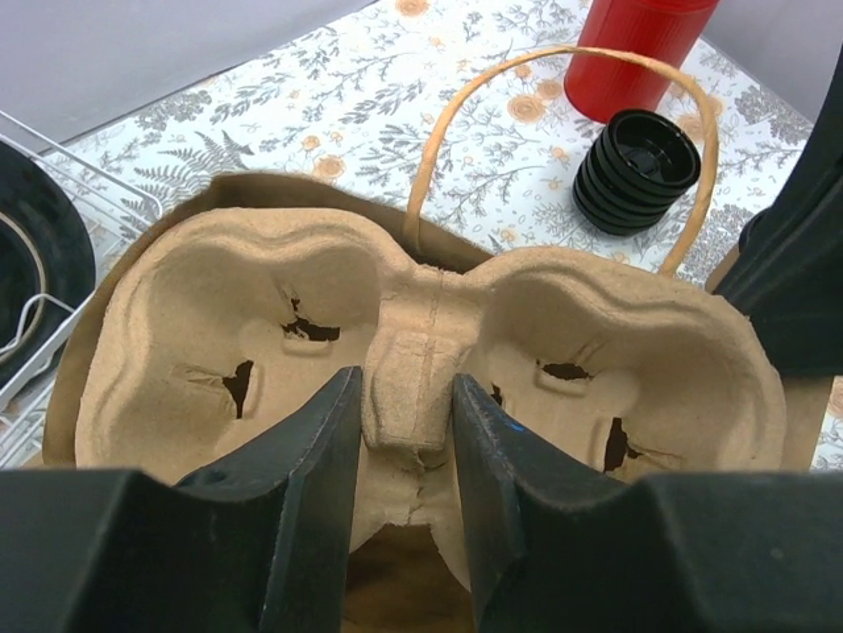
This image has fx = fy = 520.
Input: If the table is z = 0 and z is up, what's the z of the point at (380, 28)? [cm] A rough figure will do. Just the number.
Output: 0
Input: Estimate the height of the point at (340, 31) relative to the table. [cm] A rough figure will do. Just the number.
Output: 0
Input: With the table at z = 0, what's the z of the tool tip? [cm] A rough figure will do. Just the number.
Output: 28
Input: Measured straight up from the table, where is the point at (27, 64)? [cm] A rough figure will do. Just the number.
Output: 7
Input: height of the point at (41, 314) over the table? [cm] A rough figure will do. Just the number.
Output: 7
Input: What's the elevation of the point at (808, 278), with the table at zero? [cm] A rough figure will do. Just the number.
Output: 30
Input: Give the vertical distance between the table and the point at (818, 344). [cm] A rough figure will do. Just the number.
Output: 29
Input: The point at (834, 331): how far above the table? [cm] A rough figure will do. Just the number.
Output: 29
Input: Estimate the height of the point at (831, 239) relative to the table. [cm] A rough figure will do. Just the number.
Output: 31
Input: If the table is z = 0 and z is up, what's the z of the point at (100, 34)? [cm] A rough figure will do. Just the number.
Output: 7
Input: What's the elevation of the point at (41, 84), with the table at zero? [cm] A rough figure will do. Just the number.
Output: 5
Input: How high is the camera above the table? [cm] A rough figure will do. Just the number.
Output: 42
